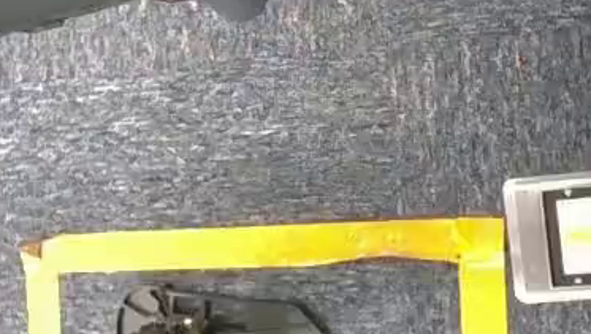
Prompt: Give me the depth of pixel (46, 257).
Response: 81.2 centimeters.

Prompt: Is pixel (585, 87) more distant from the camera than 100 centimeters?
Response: No.

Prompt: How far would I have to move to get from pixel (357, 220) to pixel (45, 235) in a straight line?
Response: 37.1 centimeters.

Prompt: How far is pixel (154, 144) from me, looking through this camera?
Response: 76.3 centimeters.

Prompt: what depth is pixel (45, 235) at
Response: 81.1 centimeters.

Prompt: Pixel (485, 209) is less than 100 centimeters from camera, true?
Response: Yes.

